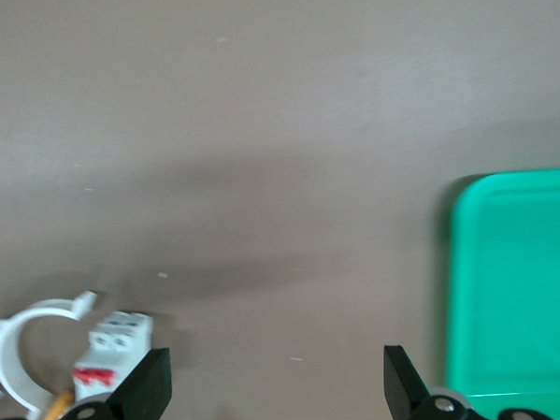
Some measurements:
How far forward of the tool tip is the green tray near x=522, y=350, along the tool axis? 191 mm
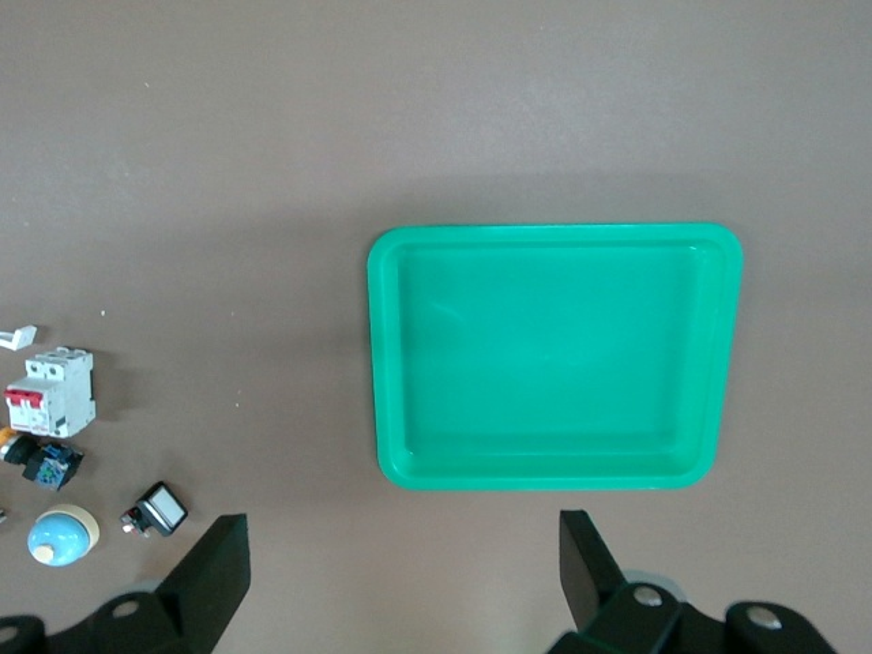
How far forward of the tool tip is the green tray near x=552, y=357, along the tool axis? 354 mm
